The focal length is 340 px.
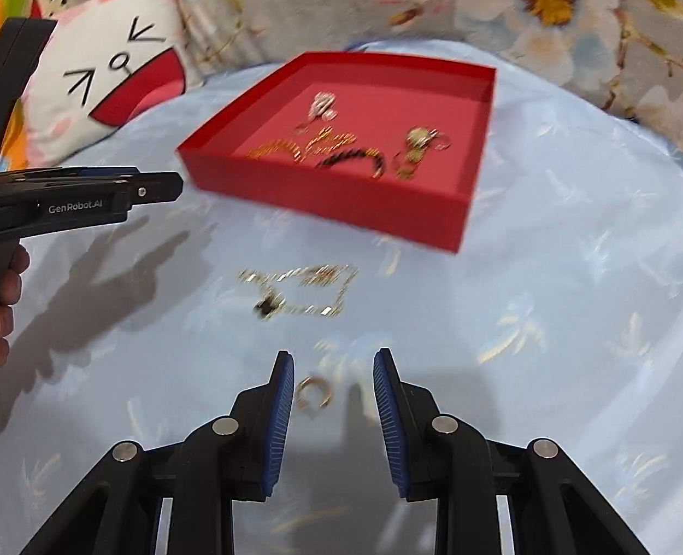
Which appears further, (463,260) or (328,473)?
(463,260)

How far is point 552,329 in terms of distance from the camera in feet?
0.558

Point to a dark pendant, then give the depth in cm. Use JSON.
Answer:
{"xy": [268, 305], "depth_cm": 19.6}

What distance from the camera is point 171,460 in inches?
2.67

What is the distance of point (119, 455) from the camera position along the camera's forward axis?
0.193ft

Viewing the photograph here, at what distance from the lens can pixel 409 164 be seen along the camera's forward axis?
0.273 meters

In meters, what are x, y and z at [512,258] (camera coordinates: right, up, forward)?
(0.115, 0.013, 0.207)

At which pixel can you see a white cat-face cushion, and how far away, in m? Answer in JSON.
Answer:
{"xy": [112, 70], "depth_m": 0.387}

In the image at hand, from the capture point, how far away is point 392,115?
326 millimetres

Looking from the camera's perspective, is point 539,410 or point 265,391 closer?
point 265,391

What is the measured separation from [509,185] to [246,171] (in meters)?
0.215

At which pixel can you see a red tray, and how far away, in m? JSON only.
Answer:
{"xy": [331, 196], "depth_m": 0.221}

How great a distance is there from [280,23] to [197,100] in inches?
7.37

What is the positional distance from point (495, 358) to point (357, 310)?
82mm

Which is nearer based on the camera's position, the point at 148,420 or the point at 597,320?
the point at 148,420

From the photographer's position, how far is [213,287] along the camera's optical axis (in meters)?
0.208

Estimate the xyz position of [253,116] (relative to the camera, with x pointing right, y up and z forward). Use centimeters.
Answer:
(-9.4, 17.5, 32.9)

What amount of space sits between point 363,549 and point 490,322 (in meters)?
0.135

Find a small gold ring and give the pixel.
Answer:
(313, 394)

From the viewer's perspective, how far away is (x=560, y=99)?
296mm

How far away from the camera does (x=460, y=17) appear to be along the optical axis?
1.054 feet
